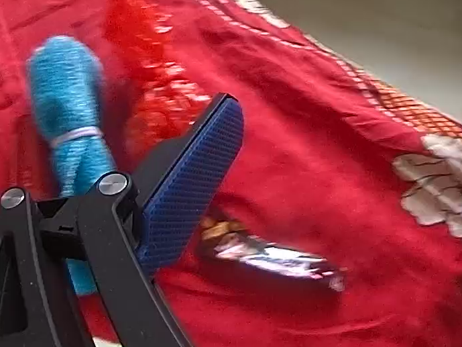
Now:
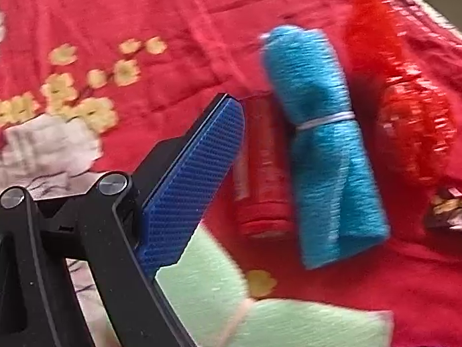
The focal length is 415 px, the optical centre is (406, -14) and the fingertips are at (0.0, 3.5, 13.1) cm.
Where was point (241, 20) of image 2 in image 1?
[36, 34]
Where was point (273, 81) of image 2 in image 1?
[32, 98]
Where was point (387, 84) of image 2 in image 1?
[142, 91]
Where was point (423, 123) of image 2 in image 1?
[161, 135]
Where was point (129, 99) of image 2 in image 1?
out of view
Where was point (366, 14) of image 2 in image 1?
[116, 13]
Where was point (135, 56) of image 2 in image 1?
out of view
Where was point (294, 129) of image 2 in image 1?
[49, 148]
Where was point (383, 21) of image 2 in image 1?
[134, 19]
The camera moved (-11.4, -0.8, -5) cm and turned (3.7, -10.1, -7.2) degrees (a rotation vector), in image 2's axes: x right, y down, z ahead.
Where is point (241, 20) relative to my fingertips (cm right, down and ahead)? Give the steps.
In image 1: (36, 34)
Lens distortion: too large to triangulate
Estimated depth ≈ 31.7 cm
Right of the camera ≈ -13.4 cm
Down from the camera ≈ 2.8 cm
From the fingertips = (right, down, depth) − fingertips = (-13.4, 2.8, 31.7) − (0.0, 3.5, 13.1) = (-13.4, -0.7, 18.6) cm
If I closed now, would that point be between the fingertips? no
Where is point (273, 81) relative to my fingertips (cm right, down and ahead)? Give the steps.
In image 1: (32, 98)
Lens distortion: too large to triangulate
Estimated depth ≈ 24.1 cm
Right of the camera ≈ -8.2 cm
Down from the camera ≈ 5.8 cm
From the fingertips = (right, down, depth) − fingertips = (-8.2, 5.8, 24.1) − (0.0, 3.5, 13.1) = (-8.2, 2.3, 11.0) cm
If I closed now, would that point be between the fingertips? no
